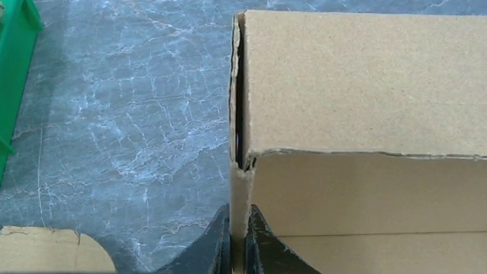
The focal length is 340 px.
Relative to the cardboard at 13,249, is steering to the left a move toward or away from it? Return JSON. Answer: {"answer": "toward"}
If the wrist turned the camera away from the box at 373,126, would it be turning right or left? Return JSON. Answer: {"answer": "left"}
